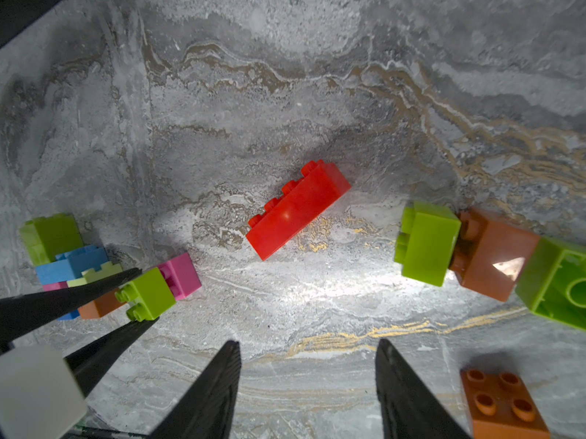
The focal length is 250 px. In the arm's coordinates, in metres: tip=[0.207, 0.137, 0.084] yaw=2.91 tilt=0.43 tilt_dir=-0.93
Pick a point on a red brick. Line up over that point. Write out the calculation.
Red brick: pixel (297, 209)
Going straight down, the gripper lands at: (349, 272)
Error right in the picture ≈ -0.024 m
Error up in the picture ≈ 0.045 m
Picture right, in the arm's axes = (cos(yaw), sin(yaw)) = (cos(2.91), sin(2.91)) = (-0.973, 0.230)
Picture up, in the arm's axes = (-sin(yaw), cos(yaw)) = (-0.230, -0.973)
Move = error right × picture right + error up × picture up = -0.024 × (-0.973, 0.230) + 0.045 × (-0.230, -0.973) = (0.013, -0.049) m
Target = tip + move = (0.207, 0.137) + (0.013, -0.049) = (0.220, 0.088) m
Length of the move = √(0.013² + (-0.049)²) = 0.051 m
Already lined up (within 0.02 m)? 0.051 ≥ 0.02, so no
